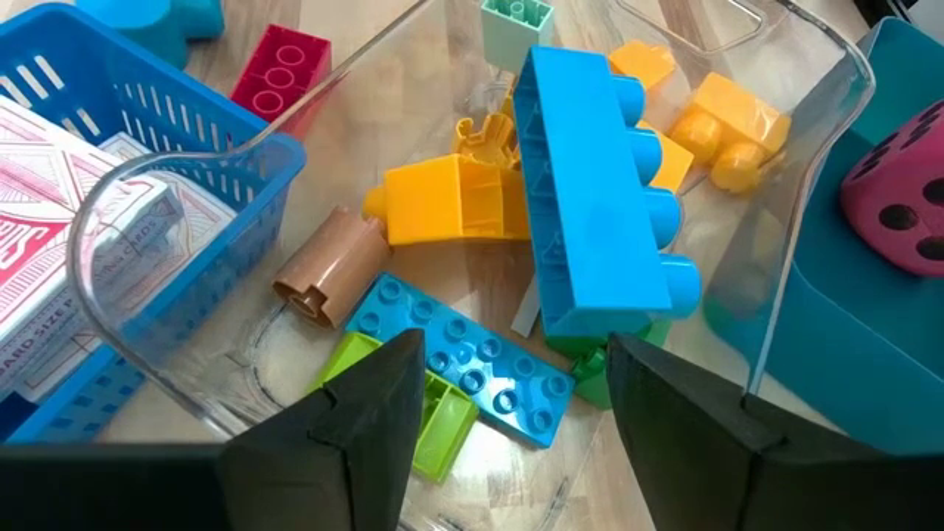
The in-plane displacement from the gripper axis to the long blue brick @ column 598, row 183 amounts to 1.5 inches right and 0.8 inches up.
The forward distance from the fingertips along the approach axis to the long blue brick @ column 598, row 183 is 3.7 inches.
